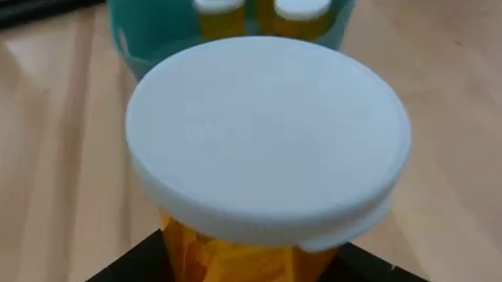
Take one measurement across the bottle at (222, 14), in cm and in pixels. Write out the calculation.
Actual size ≈ 4.1 cm
Edges: (199, 14), (244, 14)
Size in the image = 244 − 199 = 45 px
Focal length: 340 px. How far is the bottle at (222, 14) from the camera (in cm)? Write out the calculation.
Distance from the camera = focal length × actual size ÷ size in the image = 340 × 4.1 ÷ 45 = 31.0 cm
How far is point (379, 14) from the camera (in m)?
0.357
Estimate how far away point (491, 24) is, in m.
0.318
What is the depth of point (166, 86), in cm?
6.1
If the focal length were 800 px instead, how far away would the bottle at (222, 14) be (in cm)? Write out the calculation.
Distance from the camera = focal length × actual size ÷ size in the image = 800 × 4.1 ÷ 45 = 72.9 cm
